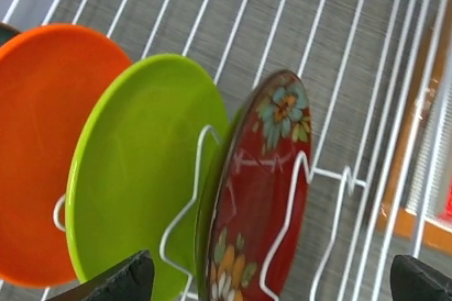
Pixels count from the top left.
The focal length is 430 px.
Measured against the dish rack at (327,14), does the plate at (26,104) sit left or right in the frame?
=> Left.
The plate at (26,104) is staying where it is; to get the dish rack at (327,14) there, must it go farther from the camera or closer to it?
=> Closer.
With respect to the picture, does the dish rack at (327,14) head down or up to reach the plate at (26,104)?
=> Down.
